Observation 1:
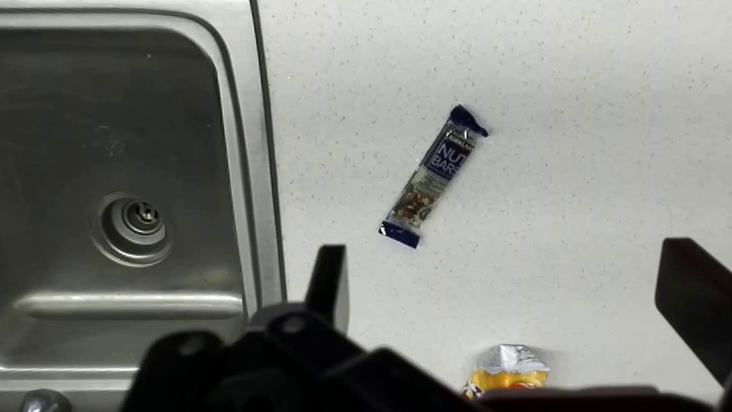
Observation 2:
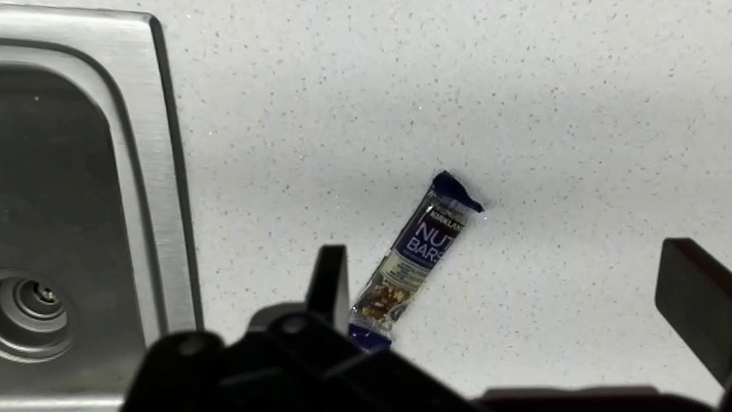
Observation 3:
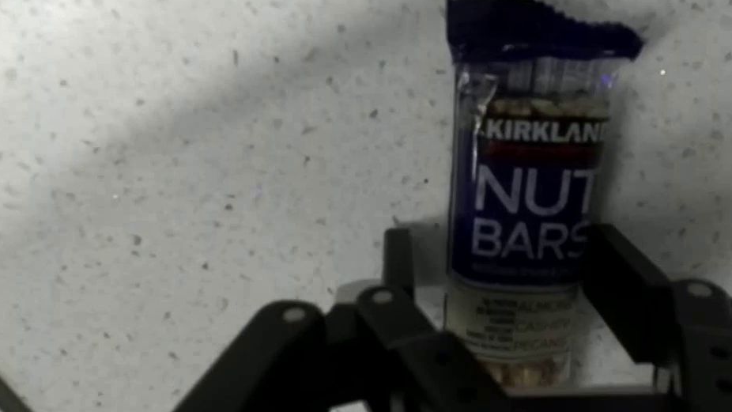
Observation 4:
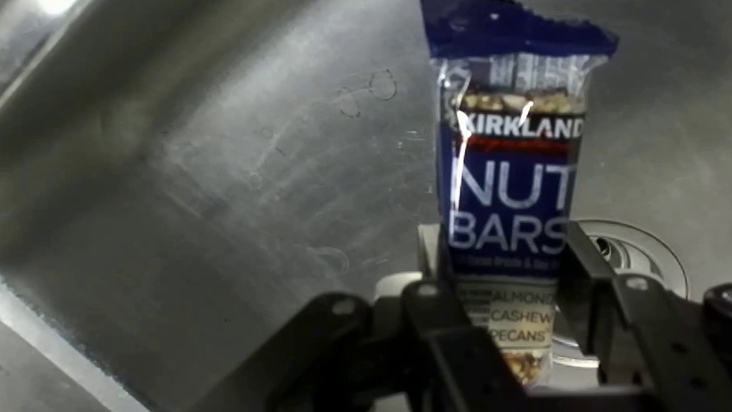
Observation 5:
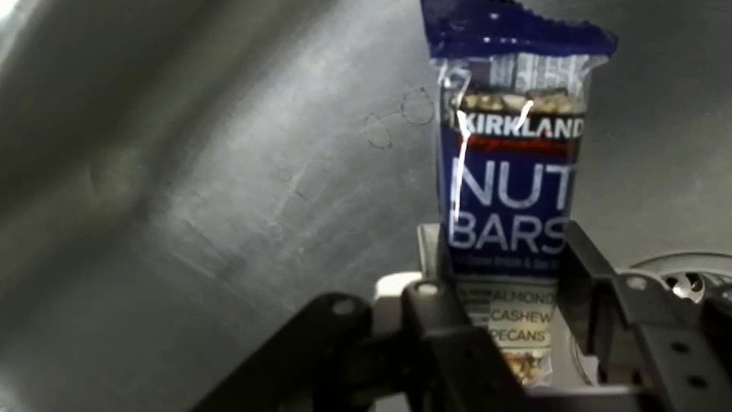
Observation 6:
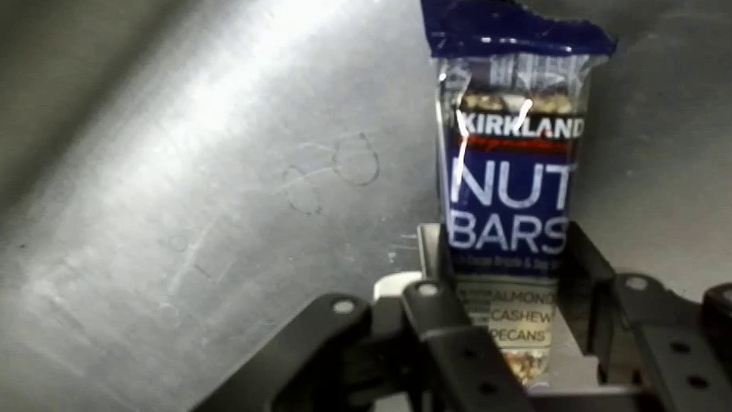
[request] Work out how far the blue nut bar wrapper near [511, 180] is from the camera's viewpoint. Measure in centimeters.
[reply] 13.6
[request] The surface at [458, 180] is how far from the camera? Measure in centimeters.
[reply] 13.8
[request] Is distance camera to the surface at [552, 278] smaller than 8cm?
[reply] No.
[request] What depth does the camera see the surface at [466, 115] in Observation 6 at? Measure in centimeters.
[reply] 13.2
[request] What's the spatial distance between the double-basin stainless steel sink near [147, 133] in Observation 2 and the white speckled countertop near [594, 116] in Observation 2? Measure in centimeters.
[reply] 32.4
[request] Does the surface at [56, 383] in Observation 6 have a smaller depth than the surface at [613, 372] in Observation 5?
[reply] No.
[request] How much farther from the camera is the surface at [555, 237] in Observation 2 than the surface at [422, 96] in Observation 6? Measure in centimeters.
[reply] 28.7
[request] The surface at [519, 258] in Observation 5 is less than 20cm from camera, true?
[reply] Yes.
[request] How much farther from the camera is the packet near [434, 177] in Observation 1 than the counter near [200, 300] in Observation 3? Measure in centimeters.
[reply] 41.7
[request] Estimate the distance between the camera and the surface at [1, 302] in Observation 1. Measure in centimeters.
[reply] 81.6
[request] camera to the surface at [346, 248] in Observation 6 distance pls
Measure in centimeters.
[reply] 20.0
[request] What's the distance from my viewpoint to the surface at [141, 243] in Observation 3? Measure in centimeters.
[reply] 17.7
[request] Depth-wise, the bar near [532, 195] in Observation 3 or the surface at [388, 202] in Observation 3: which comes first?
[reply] bar near [532, 195] in Observation 3
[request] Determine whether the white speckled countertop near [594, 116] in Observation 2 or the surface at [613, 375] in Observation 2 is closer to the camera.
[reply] white speckled countertop near [594, 116] in Observation 2
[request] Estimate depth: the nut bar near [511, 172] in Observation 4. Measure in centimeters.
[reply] 13.6
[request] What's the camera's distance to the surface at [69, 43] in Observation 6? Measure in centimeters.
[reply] 17.6
